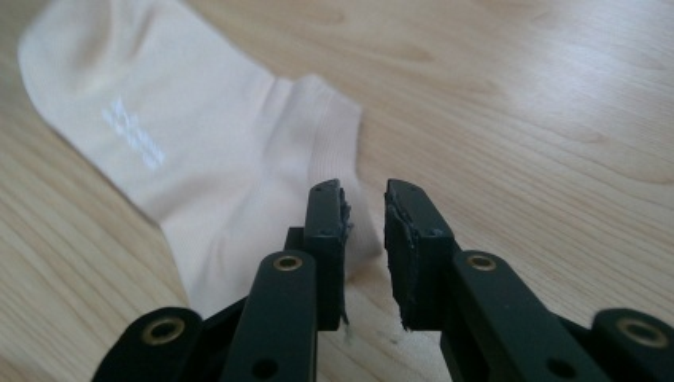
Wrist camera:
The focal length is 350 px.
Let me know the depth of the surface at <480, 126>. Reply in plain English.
It's 15 centimeters away.
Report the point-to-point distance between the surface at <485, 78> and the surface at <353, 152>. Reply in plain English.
Approximately 8 centimeters.
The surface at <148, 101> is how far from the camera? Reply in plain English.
Looks like 16 centimeters.
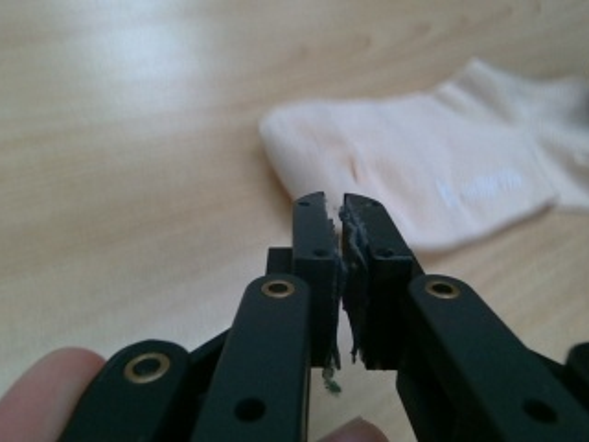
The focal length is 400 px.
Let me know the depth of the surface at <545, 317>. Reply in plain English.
It's 15 centimeters away.
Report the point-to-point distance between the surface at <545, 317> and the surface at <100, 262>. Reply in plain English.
Approximately 16 centimeters.
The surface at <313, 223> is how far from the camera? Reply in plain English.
Looks like 9 centimeters.
